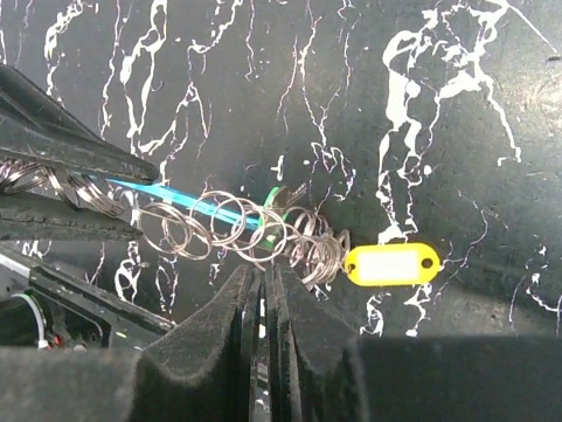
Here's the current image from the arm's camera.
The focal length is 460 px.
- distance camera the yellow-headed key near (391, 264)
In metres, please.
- 0.239 metres
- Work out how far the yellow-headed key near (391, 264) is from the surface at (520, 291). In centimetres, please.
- 6.2 centimetres
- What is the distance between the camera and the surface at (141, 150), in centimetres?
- 35.2 centimetres
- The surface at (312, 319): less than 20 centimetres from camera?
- Yes
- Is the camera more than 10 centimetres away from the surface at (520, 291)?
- Yes
